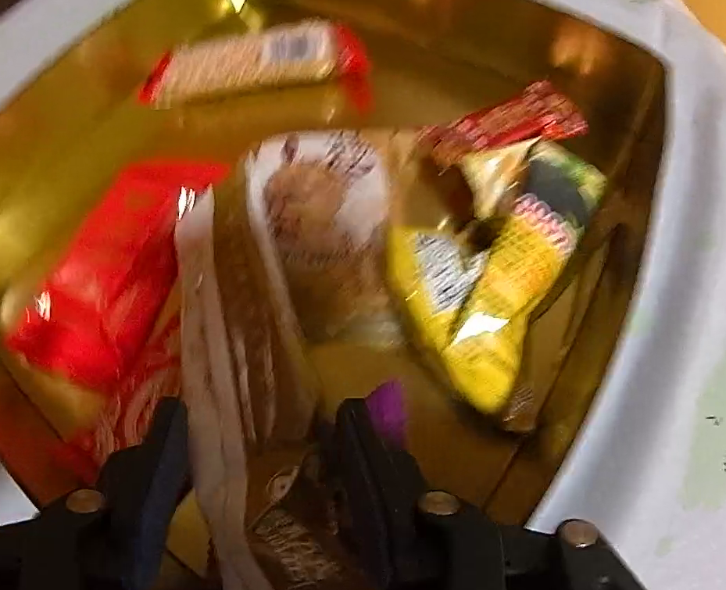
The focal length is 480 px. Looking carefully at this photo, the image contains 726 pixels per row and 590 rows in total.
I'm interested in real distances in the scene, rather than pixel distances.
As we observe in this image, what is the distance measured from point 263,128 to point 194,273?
11.5 cm

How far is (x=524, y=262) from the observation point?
0.144 metres

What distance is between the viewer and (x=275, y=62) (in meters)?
0.206

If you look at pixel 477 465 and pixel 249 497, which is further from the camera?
pixel 477 465

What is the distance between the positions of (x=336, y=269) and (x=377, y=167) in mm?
42

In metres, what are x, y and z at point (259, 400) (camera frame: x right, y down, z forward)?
(-0.025, 0.027, 0.117)

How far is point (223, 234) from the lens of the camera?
0.146 metres

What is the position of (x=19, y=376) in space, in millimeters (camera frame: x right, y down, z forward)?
(-147, 37, 168)

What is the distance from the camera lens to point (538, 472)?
12.4cm

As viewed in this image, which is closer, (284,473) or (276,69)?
(284,473)

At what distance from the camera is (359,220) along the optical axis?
16.7cm

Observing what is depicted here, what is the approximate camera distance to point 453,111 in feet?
0.736

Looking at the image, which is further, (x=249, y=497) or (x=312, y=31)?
(x=312, y=31)

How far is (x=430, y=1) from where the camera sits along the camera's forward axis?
21.9cm

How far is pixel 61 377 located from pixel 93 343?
0.026 metres

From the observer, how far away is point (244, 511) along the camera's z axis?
10.5 cm

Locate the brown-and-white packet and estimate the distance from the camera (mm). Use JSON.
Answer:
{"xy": [256, 363], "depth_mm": 122}
